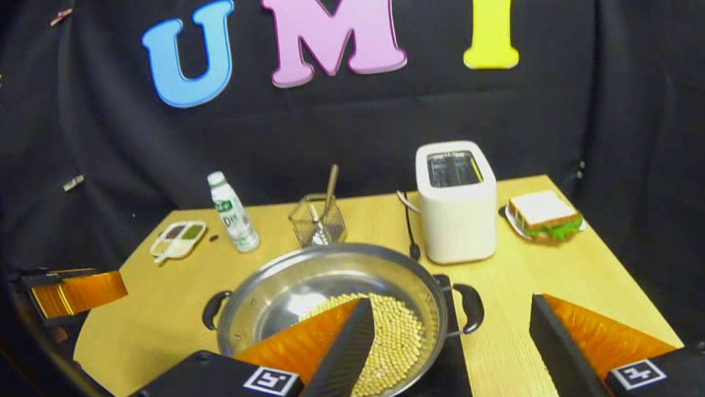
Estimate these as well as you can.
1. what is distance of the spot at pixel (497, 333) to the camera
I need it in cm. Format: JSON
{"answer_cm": 36.9}
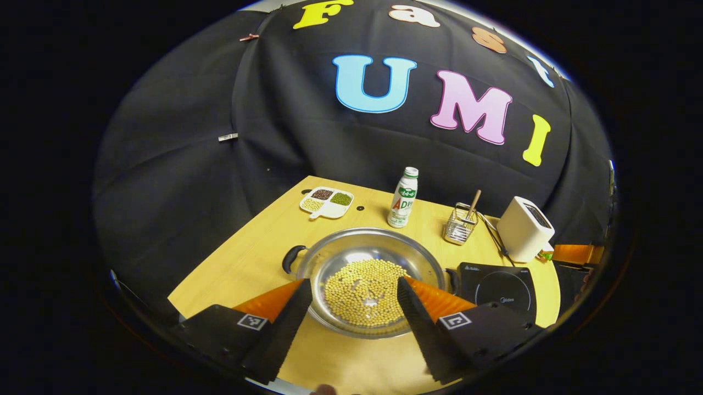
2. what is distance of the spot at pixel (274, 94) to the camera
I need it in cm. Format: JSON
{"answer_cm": 59.6}
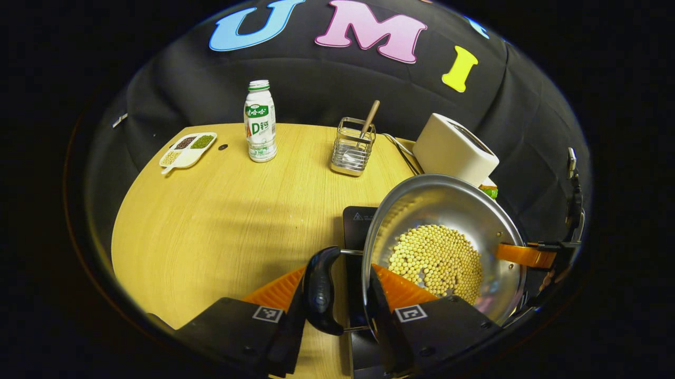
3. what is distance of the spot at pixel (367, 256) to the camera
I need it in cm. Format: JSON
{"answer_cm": 11.8}
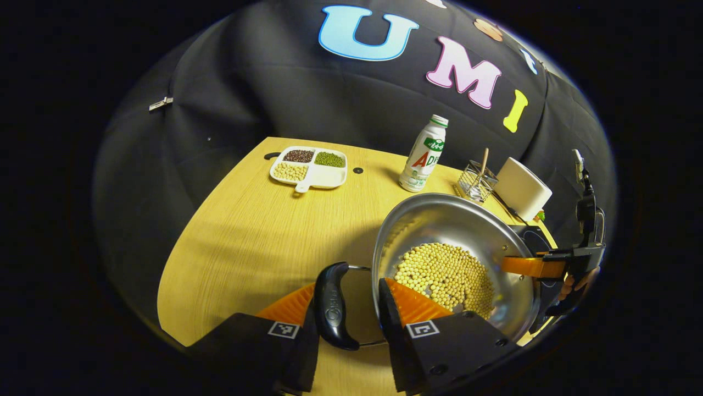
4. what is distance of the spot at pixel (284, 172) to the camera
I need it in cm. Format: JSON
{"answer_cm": 32.7}
